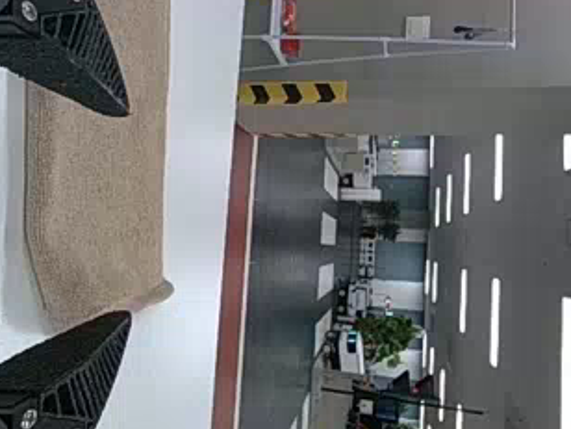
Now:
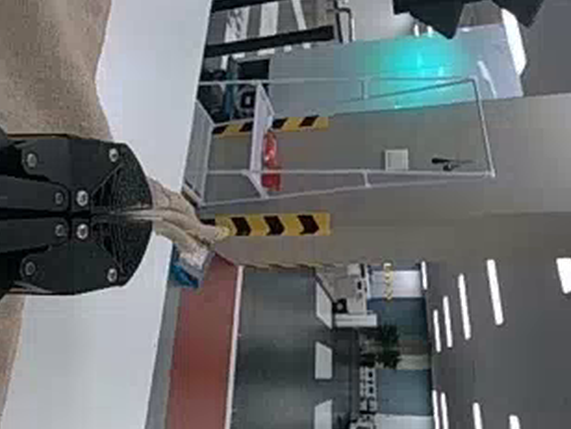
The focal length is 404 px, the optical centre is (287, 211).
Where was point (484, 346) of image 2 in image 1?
[480, 219]
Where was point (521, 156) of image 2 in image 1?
[547, 26]
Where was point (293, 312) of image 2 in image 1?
[304, 183]
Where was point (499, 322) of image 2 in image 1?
[498, 197]
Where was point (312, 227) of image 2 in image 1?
[328, 95]
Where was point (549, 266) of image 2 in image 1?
[555, 143]
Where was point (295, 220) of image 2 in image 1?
[313, 88]
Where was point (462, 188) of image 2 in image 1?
[481, 59]
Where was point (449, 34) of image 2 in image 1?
out of view
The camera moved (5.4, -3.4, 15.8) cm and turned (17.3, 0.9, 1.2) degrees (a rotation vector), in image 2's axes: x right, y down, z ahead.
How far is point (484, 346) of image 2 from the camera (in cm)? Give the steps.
In image 1: (480, 219)
Lens distortion: small
With the camera's turn undone = (480, 219) rotated by (-17.3, -0.9, -1.2) degrees = (483, 341)
Shift in y = 341 − 346 = -5 px, too small to triangulate
Depth by eye ≈ 662.7 cm
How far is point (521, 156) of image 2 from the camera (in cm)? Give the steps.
In image 1: (547, 26)
Lens distortion: small
With the camera's turn undone = (547, 26) rotated by (-17.3, -0.9, -1.2) degrees = (514, 156)
Shift in x = 514 − 521 = -7 px, too small to triangulate
Depth by eye ≈ 200.5 cm
